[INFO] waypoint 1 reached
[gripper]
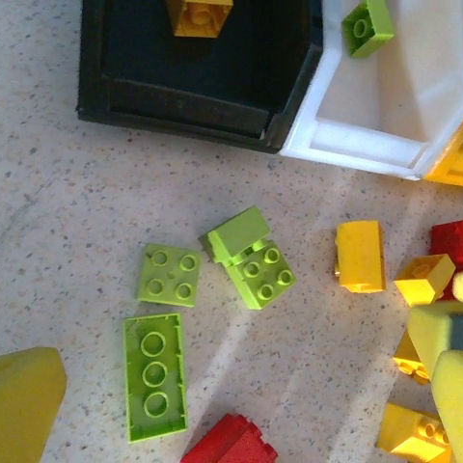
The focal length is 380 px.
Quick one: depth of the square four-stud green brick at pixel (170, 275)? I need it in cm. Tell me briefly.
It's roughly 20.8 cm from the lens.
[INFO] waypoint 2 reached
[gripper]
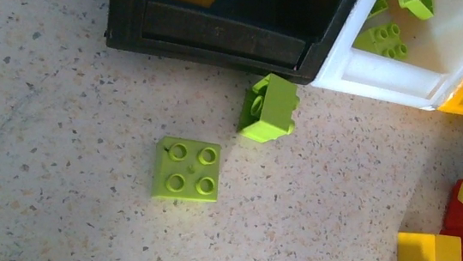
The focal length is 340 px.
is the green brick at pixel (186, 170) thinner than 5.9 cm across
yes
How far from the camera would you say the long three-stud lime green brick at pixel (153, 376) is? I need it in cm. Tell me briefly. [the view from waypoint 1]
The long three-stud lime green brick at pixel (153, 376) sits about 20.5 cm away.
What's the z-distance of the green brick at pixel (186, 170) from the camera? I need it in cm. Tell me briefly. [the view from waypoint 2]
About 17.4 cm from the camera.
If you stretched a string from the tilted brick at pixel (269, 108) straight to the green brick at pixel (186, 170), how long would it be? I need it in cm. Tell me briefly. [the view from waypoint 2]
Estimated: 5.8 cm.
